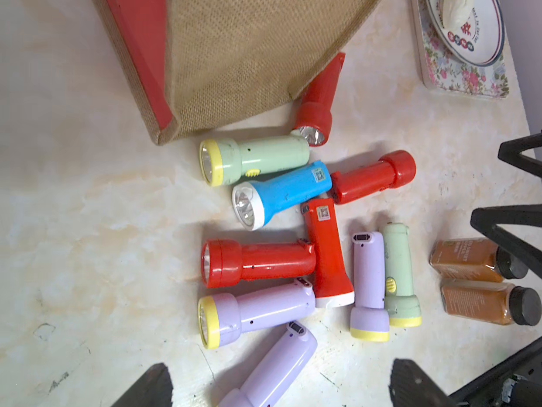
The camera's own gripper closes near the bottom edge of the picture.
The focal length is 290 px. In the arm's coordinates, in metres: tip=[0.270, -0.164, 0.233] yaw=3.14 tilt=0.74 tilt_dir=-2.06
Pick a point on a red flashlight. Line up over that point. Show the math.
Red flashlight: at (390, 173)
Where the gripper would land: (195, 308)
Gap right in the picture ~ 0.237 m
Gap up in the picture ~ 0.148 m
Picture right, in the arm's axes = (cos(yaw), sin(yaw)) = (cos(3.14), sin(3.14)) = (-1.000, 0.002)
Picture up, in the arm's axes = (-sin(yaw), cos(yaw)) = (-0.002, -1.000)
Move = gap right * picture right + gap up * picture up = 0.237 * (-1.000, 0.002) + 0.148 * (-0.002, -1.000) = (-0.237, -0.148) m
New position = tip + move = (0.270, -0.164) + (-0.237, -0.148) = (0.033, -0.312) m
Distance to move = sqrt((-0.237)**2 + (-0.148)**2) = 0.279 m
Lined up before moving (within 0.02 m)? 0.279 >= 0.02, so no
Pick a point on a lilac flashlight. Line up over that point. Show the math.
Lilac flashlight: at (369, 317)
Where the gripper would land: (195, 308)
Gap right in the picture ~ 0.194 m
Gap up in the picture ~ -0.018 m
Picture right, in the arm's axes = (cos(yaw), sin(yaw)) = (cos(3.14), sin(3.14)) = (-1.000, 0.002)
Picture up, in the arm's axes = (-sin(yaw), cos(yaw)) = (-0.002, -1.000)
Move = gap right * picture right + gap up * picture up = 0.194 * (-1.000, 0.002) + (-0.018) * (-0.002, -1.000) = (-0.194, 0.018) m
New position = tip + move = (0.270, -0.164) + (-0.194, 0.018) = (0.076, -0.146) m
Distance to move = sqrt((-0.194)**2 + 0.018**2) = 0.195 m
Lined up before moving (within 0.02 m)? 0.195 >= 0.02, so no
